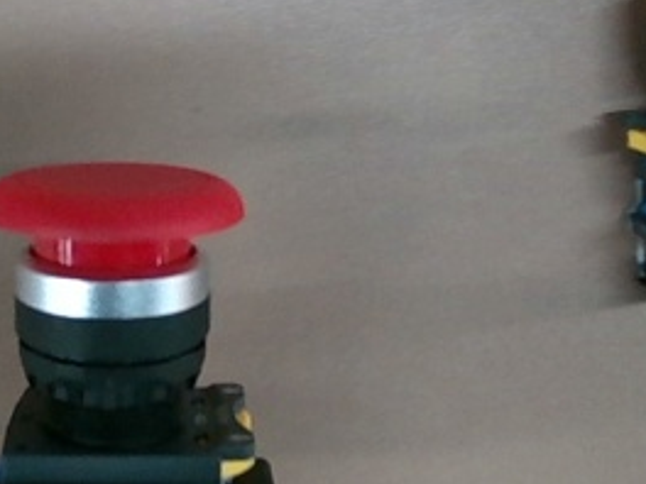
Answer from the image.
What is the Euclidean distance between the button at 111,382 and the surface at 341,250? (in cm) 8.6
What is the Euclidean distance between the surface at 510,380 and the surface at 84,140? (in cm) 11.0
Please report the distance between the lens and the button at 111,382. (in cm) 13.5
What is the depth value of the surface at 419,385? (in cm) 22.2
